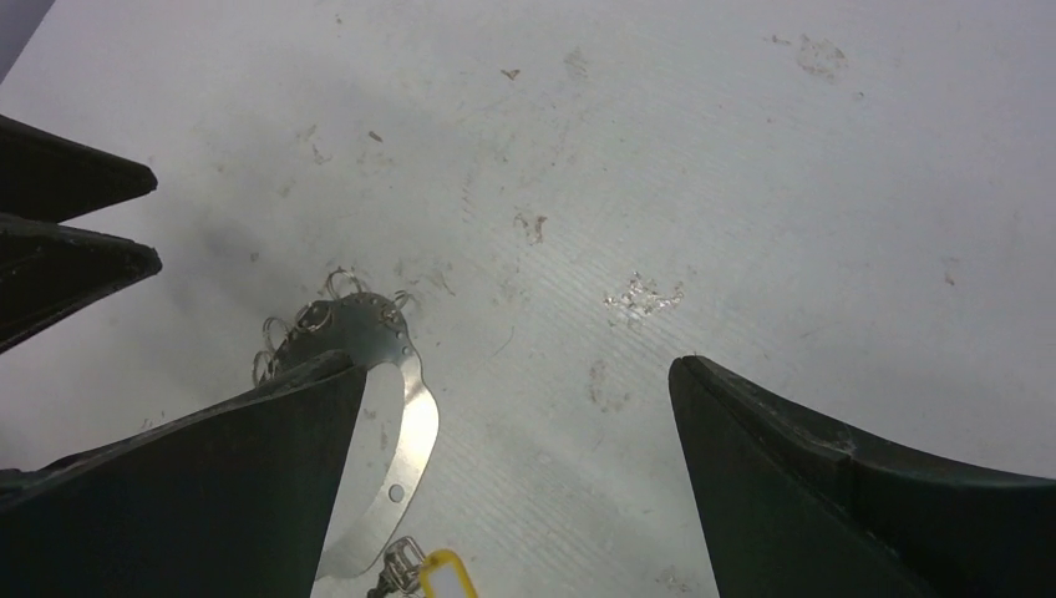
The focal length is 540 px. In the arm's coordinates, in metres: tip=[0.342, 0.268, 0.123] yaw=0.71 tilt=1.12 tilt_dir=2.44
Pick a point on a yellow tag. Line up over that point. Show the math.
Yellow tag: pixel (441, 573)
Going straight down, the gripper lands at: (597, 388)
Offset right in the image ≈ -0.080 m
Offset up in the image ≈ -0.089 m
Image right, in the arm's axes = (cos(yaw), sin(yaw)) = (cos(0.71), sin(0.71)) = (0.758, 0.652)
Image up, in the arm's axes = (-sin(yaw), cos(yaw)) = (-0.652, 0.758)
Move = offset right × image right + offset up × image up = -0.080 × (0.758, 0.652) + (-0.089) × (-0.652, 0.758) = (-0.003, -0.120) m
Target = tip + move = (0.342, 0.268) + (-0.003, -0.120) = (0.339, 0.148) m
Distance to move = √((-0.003)² + (-0.120)²) = 0.120 m
Lined up before moving (within 0.02 m)? 0.120 ≥ 0.02, so no
